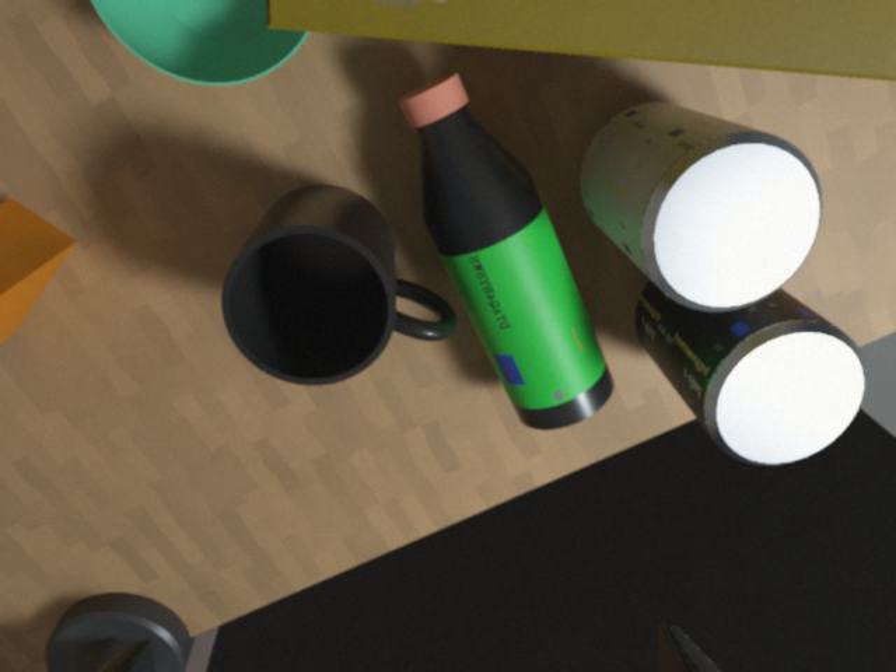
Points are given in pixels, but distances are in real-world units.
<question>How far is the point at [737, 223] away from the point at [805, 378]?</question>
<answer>approx. 83mm</answer>
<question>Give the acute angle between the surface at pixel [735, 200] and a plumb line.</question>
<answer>approx. 90 deg</answer>
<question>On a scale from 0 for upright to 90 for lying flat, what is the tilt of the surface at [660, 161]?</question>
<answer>approx. 0 deg</answer>
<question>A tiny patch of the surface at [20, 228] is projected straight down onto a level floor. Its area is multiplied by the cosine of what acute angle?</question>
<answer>approx. 90 deg</answer>
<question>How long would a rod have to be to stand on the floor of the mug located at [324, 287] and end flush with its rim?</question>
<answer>approx. 80mm</answer>
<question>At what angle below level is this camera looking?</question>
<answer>approx. 65 deg</answer>
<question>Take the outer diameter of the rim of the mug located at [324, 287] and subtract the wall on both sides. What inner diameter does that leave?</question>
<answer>approx. 69mm</answer>
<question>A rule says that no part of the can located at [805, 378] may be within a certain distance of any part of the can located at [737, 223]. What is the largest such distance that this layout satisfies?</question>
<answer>approx. 14mm</answer>
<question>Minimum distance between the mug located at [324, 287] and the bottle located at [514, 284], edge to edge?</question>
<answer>approx. 6mm</answer>
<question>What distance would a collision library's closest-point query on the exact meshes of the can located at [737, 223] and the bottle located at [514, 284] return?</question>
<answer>approx. 22mm</answer>
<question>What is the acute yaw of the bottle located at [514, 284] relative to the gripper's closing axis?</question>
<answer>approx. 67 deg</answer>
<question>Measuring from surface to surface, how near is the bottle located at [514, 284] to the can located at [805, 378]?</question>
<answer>approx. 24mm</answer>
